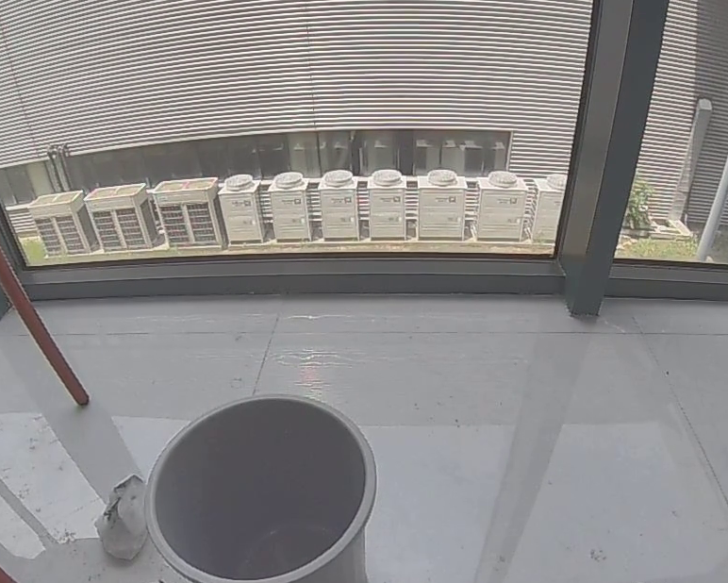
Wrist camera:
Along the viewing direction, how far away is pixel (505,248)? Reply in plain English. -> Along the camera's viewing axis, pixel (505,248) is 111.8 centimeters out.
Along the viewing direction, how far away is pixel (618,573)? Reply in plain English. -> Along the camera's viewing axis, pixel (618,573) is 53.7 centimeters out.
Along the viewing direction, how far away is pixel (419,187)? Reply in plain English. -> Along the camera's viewing axis, pixel (419,187) is 105.1 centimeters out.
